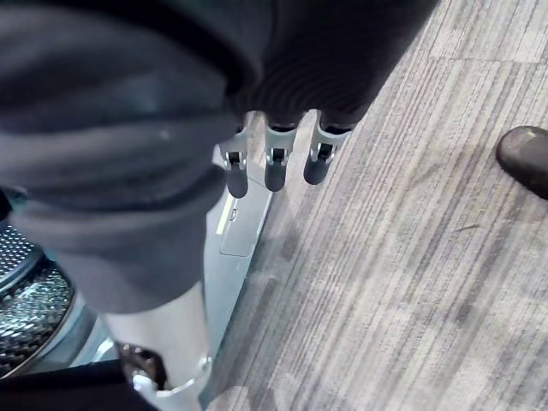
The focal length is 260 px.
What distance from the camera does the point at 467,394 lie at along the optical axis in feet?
1.112

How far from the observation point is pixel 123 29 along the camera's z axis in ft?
0.102

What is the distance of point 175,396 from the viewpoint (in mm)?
59

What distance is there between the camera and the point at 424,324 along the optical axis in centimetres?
37.6

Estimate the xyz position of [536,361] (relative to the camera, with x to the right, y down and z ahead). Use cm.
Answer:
(33.1, 17.8, 30.9)

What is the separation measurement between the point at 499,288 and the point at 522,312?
0.037 meters

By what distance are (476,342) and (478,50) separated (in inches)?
16.95

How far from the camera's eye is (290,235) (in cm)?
51.2

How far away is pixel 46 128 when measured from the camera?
1.37 inches

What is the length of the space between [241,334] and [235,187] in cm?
46.0

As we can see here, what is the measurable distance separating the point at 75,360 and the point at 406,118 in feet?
2.025

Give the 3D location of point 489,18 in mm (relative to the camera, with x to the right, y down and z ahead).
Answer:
(348, -311, 395)

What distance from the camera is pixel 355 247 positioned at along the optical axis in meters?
0.442

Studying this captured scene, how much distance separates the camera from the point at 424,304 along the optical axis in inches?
14.95

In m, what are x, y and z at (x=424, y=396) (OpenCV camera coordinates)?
(0.220, 0.251, 0.362)

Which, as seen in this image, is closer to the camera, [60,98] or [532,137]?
[60,98]

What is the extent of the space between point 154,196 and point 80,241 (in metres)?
0.014

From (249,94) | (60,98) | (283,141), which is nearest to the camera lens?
(60,98)

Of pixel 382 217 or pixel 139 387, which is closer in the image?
pixel 139 387

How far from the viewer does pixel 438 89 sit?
1.372ft

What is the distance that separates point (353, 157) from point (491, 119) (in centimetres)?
19.8

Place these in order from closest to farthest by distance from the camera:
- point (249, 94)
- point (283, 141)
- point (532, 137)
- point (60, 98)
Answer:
point (60, 98) → point (249, 94) → point (283, 141) → point (532, 137)

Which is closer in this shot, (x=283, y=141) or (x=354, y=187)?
(x=283, y=141)
